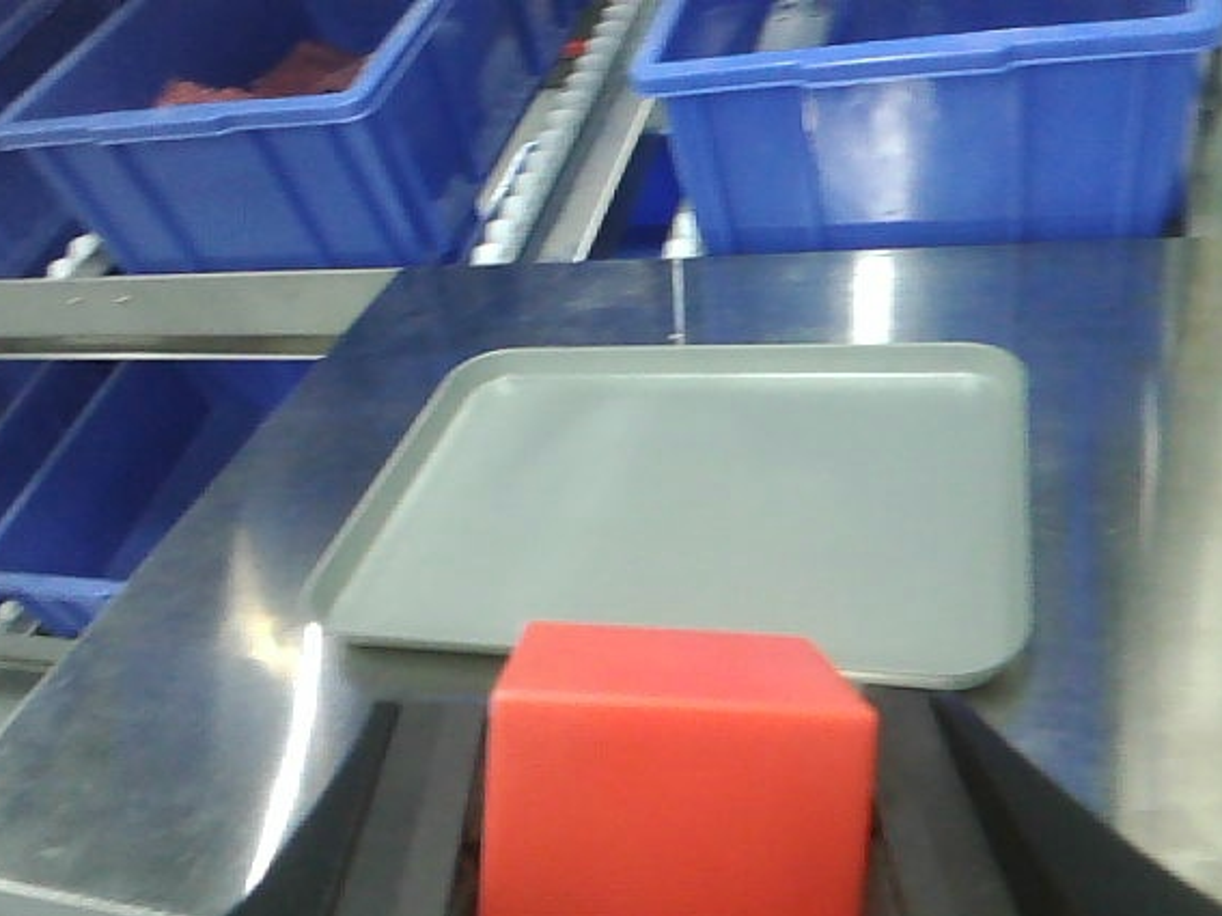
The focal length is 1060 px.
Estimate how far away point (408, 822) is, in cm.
9.0
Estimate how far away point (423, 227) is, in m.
0.838
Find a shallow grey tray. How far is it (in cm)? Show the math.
Location: (684, 496)
Endpoints: (344, 525), (1029, 513)
Span in pixels = sqrt((1029 - 344)**2 + (525 - 513)**2) = 685 px
Real span ~ 34.6 cm
Depth = focal length * real span / span in pixels = 1060 * 34.6 / 685 = 53.5 cm
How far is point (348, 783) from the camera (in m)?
0.096
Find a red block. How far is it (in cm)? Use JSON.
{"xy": [673, 800], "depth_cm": 9.4}
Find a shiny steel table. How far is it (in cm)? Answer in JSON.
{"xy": [212, 649], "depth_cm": 55.0}
